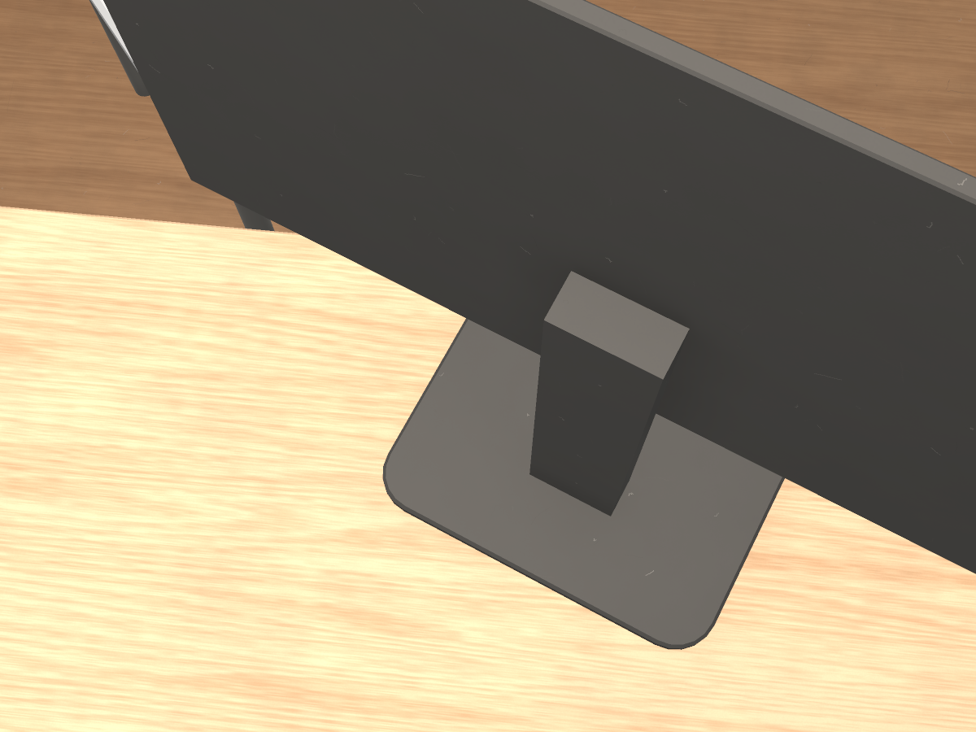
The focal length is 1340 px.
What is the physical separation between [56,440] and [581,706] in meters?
0.36

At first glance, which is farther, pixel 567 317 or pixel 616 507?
pixel 616 507

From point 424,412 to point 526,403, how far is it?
0.06 metres

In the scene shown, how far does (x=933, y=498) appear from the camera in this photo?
0.59 meters

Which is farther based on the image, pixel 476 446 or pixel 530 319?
pixel 476 446

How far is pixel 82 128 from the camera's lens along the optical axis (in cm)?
176.3

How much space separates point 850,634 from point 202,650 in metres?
0.38

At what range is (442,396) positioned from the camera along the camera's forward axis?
83.0 cm

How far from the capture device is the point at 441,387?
832 mm

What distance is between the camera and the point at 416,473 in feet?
2.67

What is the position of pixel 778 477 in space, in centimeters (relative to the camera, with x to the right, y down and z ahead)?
(17.6, 6.8, 81.2)

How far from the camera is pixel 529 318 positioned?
2.127ft

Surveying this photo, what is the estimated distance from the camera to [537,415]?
27.15 inches

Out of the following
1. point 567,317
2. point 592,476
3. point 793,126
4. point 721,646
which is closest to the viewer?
point 793,126

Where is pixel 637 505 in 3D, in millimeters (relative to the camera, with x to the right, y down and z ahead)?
(90, 84, 807)

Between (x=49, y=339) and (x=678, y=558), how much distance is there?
41.8cm

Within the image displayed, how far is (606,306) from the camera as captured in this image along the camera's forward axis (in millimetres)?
559

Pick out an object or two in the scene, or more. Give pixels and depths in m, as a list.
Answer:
- monitor (648, 257): 0.518 m
